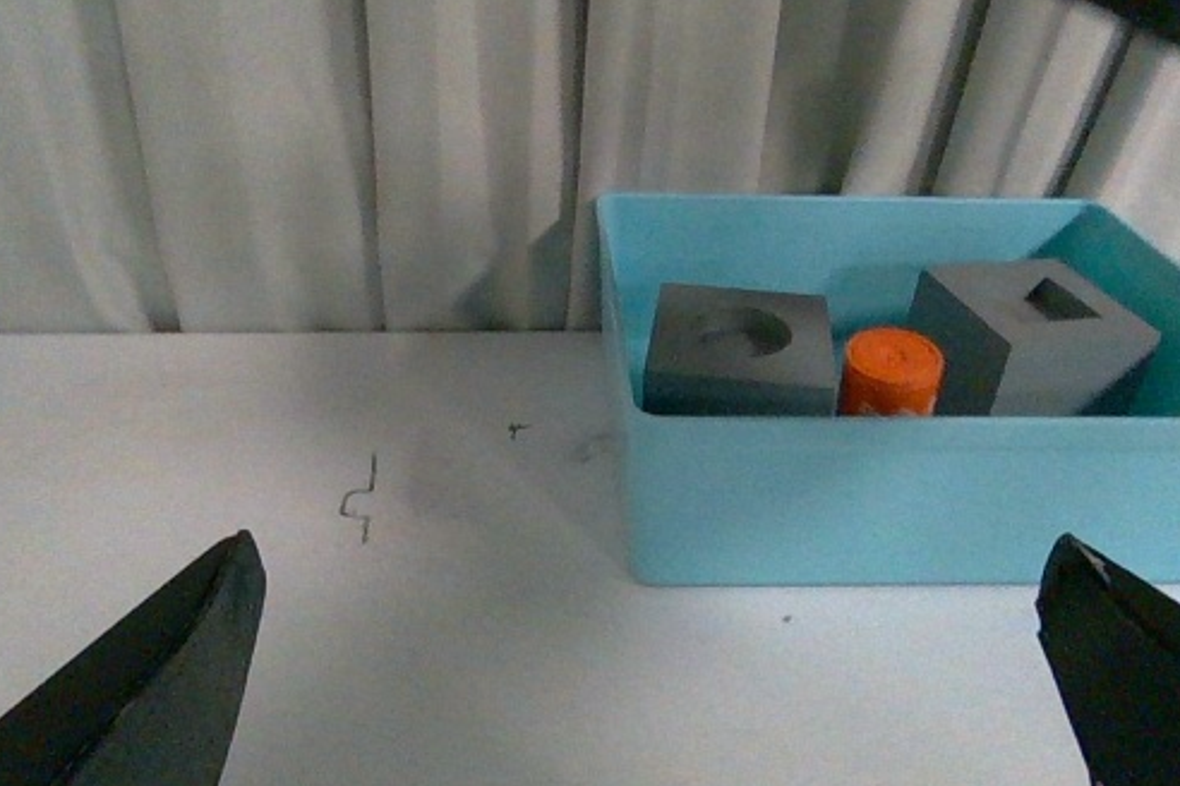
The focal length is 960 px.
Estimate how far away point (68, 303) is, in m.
0.609
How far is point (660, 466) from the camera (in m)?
0.399
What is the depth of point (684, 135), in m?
0.561
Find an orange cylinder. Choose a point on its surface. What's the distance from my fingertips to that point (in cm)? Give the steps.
Where the fingertips would meet: at (627, 546), depth: about 10.2 cm
Orange cylinder: at (893, 367), depth: about 45.1 cm
Forward = object depth - fingertip depth = 45.1 - 10.2 = 34.9 cm
Right of the fingertips: about 15.6 cm
Down from the fingertips: about -1.1 cm
Distance = sqrt(forward^2 + right^2 + down^2) = sqrt(34.9^2 + 15.6^2 + (-1.1)^2) = 38.2 cm
